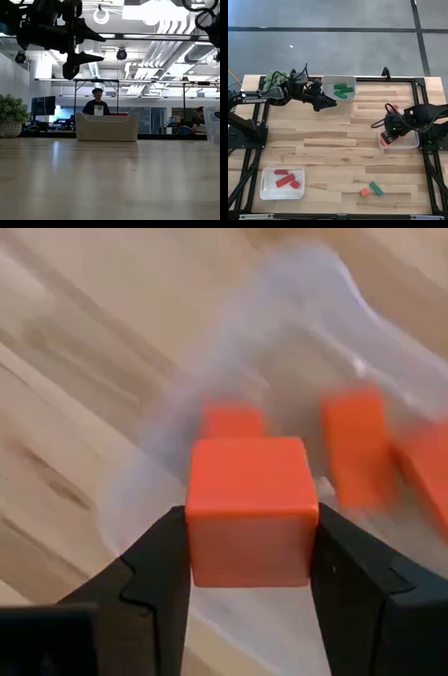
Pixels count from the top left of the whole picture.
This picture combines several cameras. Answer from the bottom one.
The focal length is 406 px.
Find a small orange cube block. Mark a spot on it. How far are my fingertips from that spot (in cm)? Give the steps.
Where the fingertips would meet: at (247, 522), depth ≈ 10.9 cm
Small orange cube block: at (250, 511), depth ≈ 9.2 cm
Forward = object depth - fingertip depth = 9.2 - 10.9 = -1.7 cm
Right of the fingertips ≈ -0.1 cm
Down from the fingertips ≈ -0.5 cm
Straight-line distance = √(forward² + right² + down²) = √((-1.7)² + (-0.1)² + (-0.5)²) = 1.8 cm
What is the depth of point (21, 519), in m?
0.260
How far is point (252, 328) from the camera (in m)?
0.222
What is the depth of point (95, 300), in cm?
23.2
